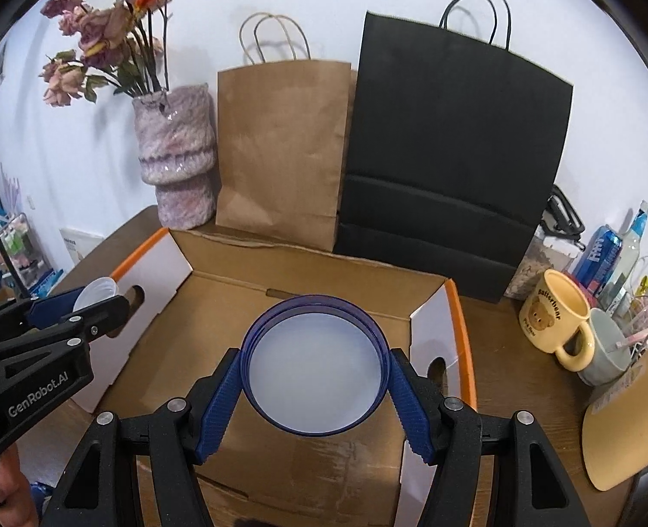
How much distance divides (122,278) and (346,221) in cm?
26.4

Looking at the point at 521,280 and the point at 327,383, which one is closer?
the point at 327,383

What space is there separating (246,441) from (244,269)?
0.612ft

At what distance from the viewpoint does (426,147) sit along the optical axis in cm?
25.0

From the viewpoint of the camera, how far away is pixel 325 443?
6.84 inches

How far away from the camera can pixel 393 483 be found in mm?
146

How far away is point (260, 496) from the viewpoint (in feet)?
0.434

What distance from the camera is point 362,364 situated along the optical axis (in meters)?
0.110

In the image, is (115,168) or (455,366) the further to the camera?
(115,168)

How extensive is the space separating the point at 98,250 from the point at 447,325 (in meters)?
0.540

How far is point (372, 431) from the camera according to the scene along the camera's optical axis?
184mm

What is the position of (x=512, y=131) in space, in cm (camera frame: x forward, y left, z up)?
(20.7, -20.4, 14.7)

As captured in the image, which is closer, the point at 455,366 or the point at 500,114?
the point at 455,366

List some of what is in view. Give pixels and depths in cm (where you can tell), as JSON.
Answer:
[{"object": "grey cup", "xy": [608, 351]}, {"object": "yellow bear mug", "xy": [556, 321]}, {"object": "clear lid", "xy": [98, 291]}, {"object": "larger round purple-rimmed lid", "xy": [315, 373], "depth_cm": 10.7}]

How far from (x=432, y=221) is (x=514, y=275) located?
0.162 metres

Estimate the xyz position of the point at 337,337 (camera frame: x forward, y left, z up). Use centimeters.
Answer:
(11.9, -0.6, -3.4)

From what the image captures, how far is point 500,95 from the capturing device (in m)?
0.191

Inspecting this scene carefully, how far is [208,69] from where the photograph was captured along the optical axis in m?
0.325
